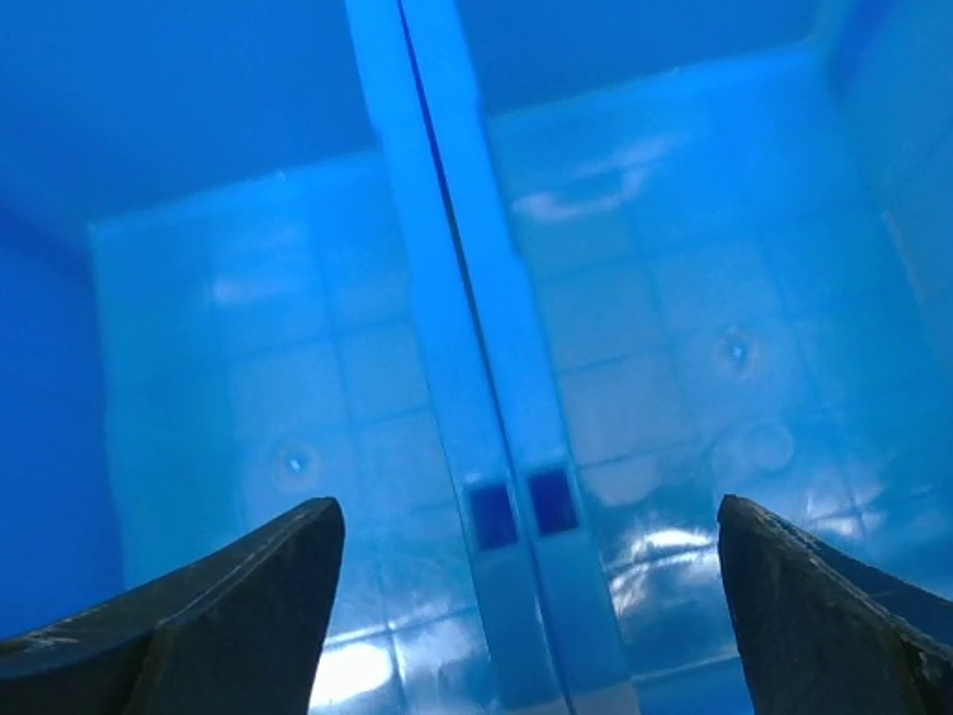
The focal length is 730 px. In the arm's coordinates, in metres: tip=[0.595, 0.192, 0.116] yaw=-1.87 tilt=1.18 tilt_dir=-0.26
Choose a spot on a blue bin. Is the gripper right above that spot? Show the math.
Blue bin: at (517, 262)
Going straight down, the gripper lands at: (528, 515)
Offset right in the image: about 0.000 m
Offset up in the image: about 0.043 m
Image right, in the arm's axes = (cos(yaw), sin(yaw)) = (cos(-1.87), sin(-1.87)) = (-0.295, -0.956)
Image up, in the arm's axes = (-sin(yaw), cos(yaw)) = (0.956, -0.295)
Move = offset right * image right + offset up * image up = 0.000 * (-0.295, -0.956) + 0.043 * (0.956, -0.295) = (0.041, -0.013) m
Target = tip + move = (0.595, 0.192) + (0.041, -0.013) = (0.636, 0.179) m
Length of the move = sqrt(0.041^2 + (-0.013)^2) = 0.043 m
Lined up (within 0.02 m)? 0.043 >= 0.02, so no
